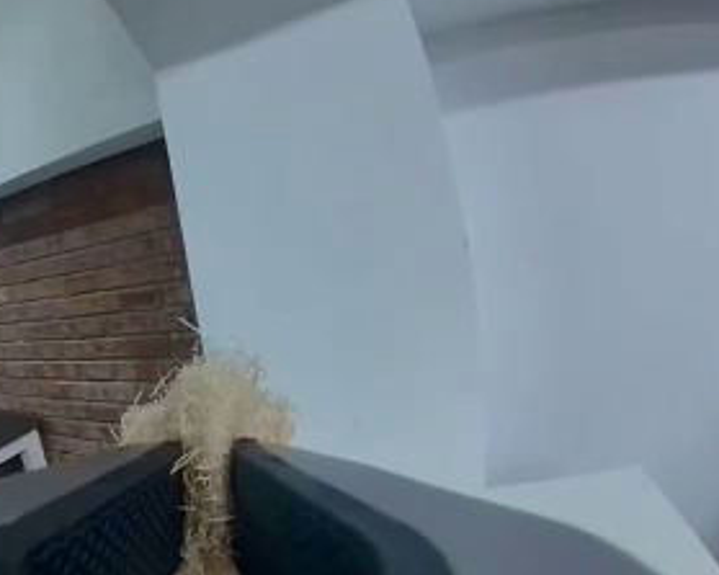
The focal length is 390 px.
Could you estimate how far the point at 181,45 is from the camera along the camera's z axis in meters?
0.49

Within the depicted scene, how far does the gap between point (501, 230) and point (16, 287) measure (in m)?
1.21

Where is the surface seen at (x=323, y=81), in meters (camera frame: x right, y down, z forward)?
(-0.036, -0.286, 0.509)

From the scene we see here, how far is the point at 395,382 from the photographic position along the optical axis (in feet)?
1.86

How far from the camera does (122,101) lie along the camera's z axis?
580 millimetres

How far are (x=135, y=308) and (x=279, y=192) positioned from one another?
20.01 inches

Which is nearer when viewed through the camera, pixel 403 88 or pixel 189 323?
pixel 403 88

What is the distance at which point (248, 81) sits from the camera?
51.4cm

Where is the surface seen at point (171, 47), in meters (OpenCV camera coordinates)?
(-0.268, -0.379, 0.491)

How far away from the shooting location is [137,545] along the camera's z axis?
7.4cm

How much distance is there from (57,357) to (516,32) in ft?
4.25

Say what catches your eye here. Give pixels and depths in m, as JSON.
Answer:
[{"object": "scrubber", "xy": [204, 439], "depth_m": 0.102}]

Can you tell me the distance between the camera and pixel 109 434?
0.85m

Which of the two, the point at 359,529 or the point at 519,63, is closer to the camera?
the point at 359,529

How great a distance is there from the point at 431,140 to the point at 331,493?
50.4 centimetres

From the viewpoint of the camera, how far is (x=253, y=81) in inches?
20.18

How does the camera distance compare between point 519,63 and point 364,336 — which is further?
point 519,63

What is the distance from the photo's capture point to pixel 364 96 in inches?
20.08
